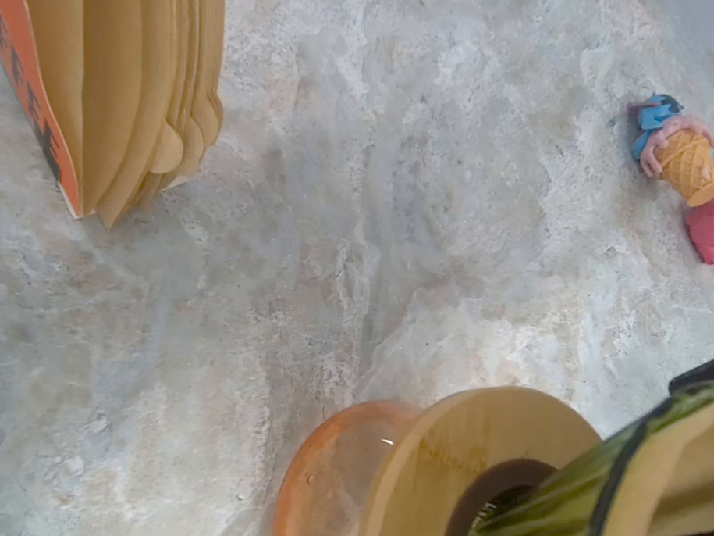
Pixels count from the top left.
Operator: Which lies at a shorter distance from the camera: the spot at pixel column 577, row 228 or the spot at pixel column 1, row 227? Return JSON.
Robot: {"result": "spot at pixel column 1, row 227"}
Operator: Determine whether the spot at pixel column 202, row 58 is positioned at a distance of less than 300 millimetres from the camera. Return JSON.
Robot: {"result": true}
Operator: Tell me how far into the scene the spot at pixel column 598, row 216 sits, measured from the camera. Use millimetres. Roughly is fine. Return JSON.
Robot: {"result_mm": 348}
Operator: Need depth of the spot at pixel column 346, row 284 from the camera. Use millimetres. Roughly is fine. Return JSON.
Robot: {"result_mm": 259}
Operator: Is the spot at pixel column 610, row 531 less than 100 millimetres from the camera? Return JSON.
Robot: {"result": true}
Operator: What's the straight distance from the spot at pixel column 262, row 502 over to the spot at pixel column 598, row 216? Use millimetres. Roughly is fine. Return JSON.
Robot: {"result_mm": 264}
